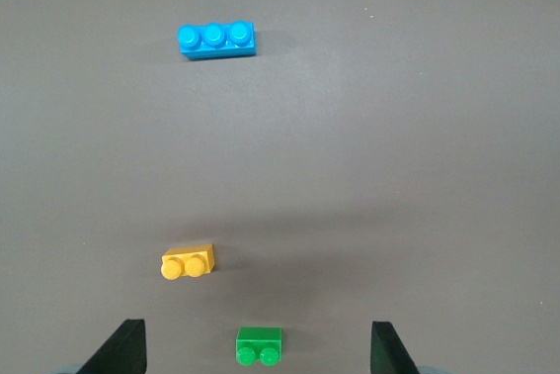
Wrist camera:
* **the yellow block side relative to gripper (left/right):** left
* **fingertips to the yellow block along approach axis:** 333 millimeters
